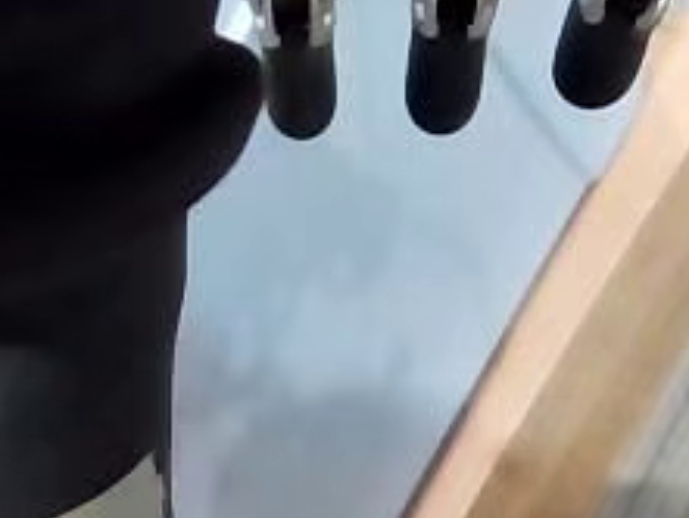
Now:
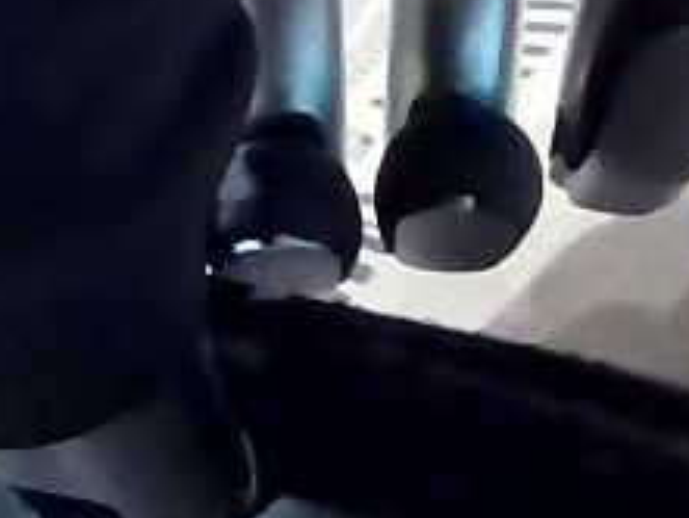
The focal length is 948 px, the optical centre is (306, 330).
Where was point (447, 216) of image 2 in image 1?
moved
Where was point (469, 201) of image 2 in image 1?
moved
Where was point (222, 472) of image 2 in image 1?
on the gripper
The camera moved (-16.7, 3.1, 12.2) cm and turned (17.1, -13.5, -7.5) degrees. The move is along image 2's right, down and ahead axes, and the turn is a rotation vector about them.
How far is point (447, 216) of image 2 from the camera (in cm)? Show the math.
Match in image 1: it moved, so can't triangulate
Estimated depth ≈ 11.0 cm
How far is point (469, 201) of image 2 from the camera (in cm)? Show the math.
Match in image 1: it moved, so can't triangulate
Estimated depth ≈ 10.7 cm
